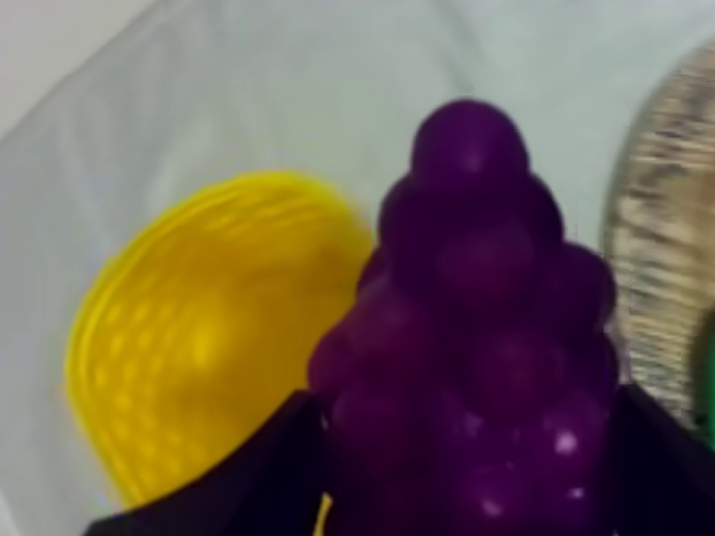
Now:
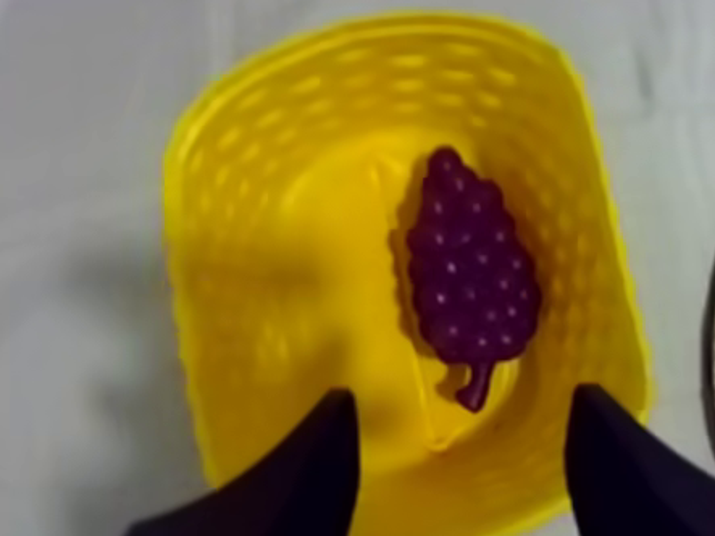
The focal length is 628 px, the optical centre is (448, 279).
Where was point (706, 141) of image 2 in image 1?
[553, 140]
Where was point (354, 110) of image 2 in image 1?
[204, 266]
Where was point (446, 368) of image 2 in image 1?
hidden
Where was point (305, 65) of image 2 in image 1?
[128, 271]
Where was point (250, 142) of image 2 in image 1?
[131, 336]
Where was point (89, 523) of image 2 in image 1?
out of view
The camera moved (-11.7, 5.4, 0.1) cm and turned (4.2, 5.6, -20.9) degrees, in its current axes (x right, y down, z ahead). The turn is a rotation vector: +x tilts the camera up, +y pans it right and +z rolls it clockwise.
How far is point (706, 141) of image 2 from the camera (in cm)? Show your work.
Same point in image 1: (553, 140)
Lens distortion: too large to triangulate
Depth ≈ 36.8 cm
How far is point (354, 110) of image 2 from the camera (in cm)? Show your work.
Same point in image 1: (204, 266)
Lens distortion: too large to triangulate
Depth ≈ 33.4 cm
